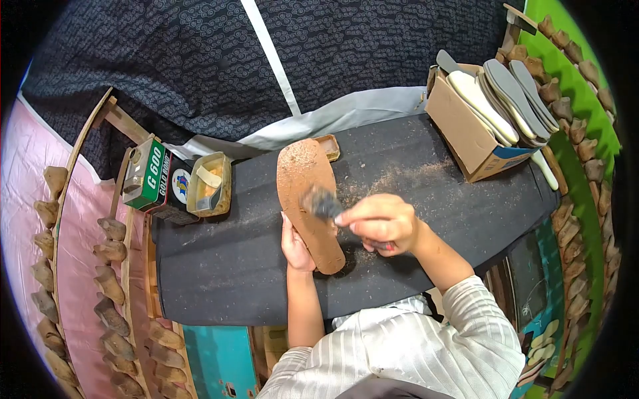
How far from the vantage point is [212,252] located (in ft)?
1.668

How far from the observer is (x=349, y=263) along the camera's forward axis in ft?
1.434

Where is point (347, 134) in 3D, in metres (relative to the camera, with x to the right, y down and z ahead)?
(0.094, -0.185, 0.554)

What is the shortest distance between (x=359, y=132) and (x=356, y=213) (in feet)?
1.351

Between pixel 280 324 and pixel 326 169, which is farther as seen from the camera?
pixel 280 324

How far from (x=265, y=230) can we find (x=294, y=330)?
26.5 cm

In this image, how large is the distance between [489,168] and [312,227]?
1.485 feet

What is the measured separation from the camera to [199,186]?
0.563 meters

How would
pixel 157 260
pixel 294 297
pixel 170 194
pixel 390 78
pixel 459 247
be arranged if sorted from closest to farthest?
pixel 294 297
pixel 459 247
pixel 170 194
pixel 157 260
pixel 390 78

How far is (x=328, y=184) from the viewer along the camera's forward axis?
305 millimetres

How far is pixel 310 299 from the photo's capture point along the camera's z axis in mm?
347

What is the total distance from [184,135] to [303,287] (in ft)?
2.260

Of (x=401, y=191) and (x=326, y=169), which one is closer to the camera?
(x=326, y=169)

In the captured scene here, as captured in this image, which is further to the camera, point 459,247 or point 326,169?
point 459,247

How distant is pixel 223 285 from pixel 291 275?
0.261 metres

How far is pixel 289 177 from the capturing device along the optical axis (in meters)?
0.299

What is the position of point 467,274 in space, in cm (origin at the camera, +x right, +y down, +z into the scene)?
(26.7, 12.9, 26.7)

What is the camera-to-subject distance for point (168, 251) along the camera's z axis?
0.547 meters

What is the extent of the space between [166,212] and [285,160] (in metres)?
0.418

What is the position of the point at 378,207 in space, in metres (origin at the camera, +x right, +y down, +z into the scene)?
(0.065, 0.007, 0.201)

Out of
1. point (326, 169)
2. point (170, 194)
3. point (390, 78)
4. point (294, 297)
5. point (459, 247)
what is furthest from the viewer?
point (390, 78)

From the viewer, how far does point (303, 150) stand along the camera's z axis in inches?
11.79

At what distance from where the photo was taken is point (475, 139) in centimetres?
33.6
